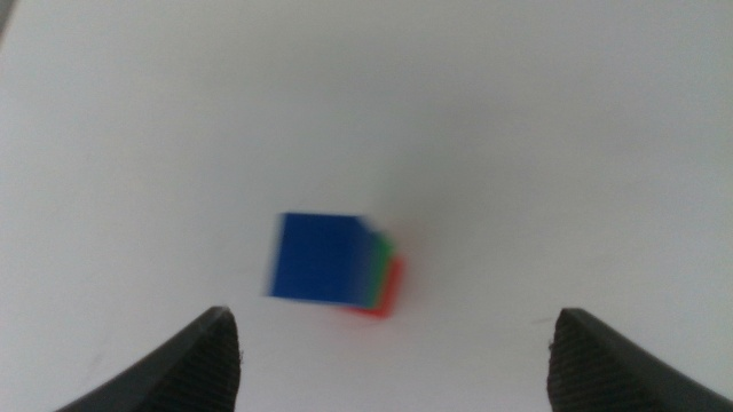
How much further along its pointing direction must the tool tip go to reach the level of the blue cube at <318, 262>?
17.2cm
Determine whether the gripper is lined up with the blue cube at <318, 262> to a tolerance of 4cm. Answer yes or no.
No
